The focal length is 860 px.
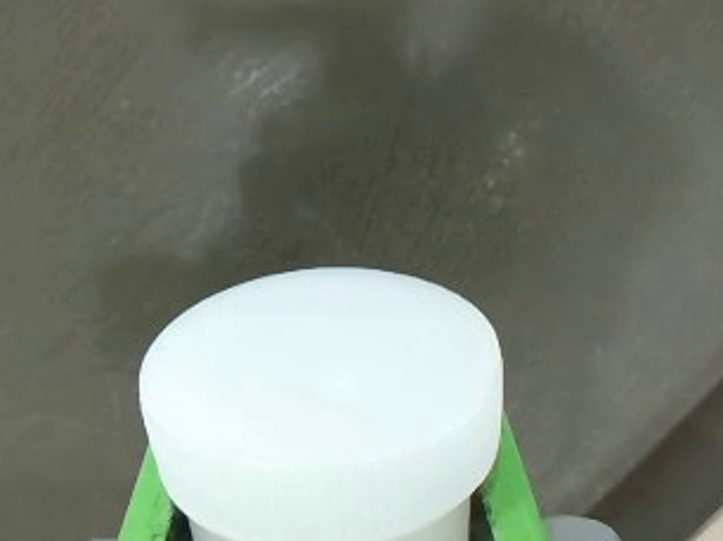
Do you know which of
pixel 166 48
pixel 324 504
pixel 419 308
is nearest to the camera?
pixel 324 504

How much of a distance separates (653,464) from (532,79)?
0.396ft

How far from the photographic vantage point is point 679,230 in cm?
23.0

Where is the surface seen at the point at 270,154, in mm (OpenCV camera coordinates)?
(-24, -31, 227)

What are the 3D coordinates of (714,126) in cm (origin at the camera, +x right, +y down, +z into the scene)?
(9.8, -4.0, 22.3)

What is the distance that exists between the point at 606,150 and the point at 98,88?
13.9cm

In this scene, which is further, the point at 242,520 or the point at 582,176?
the point at 582,176

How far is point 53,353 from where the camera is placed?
243 mm

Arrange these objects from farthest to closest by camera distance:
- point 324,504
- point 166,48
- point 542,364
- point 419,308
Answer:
1. point 542,364
2. point 166,48
3. point 419,308
4. point 324,504

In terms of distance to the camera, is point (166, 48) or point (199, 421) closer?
point (199, 421)

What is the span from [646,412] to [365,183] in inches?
4.24

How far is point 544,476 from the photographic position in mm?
251

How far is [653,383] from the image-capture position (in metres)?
0.242

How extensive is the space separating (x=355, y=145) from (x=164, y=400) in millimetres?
123

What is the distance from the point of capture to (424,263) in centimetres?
23.4

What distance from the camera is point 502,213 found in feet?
0.755

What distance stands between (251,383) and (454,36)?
13.2cm

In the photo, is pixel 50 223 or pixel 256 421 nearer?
pixel 256 421

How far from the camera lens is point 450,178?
22.8cm

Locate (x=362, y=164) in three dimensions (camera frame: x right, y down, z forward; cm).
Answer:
(0.0, -2.8, 22.7)

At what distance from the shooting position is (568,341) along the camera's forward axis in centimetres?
23.9

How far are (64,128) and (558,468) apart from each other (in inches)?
6.86

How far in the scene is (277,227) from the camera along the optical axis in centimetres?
23.2
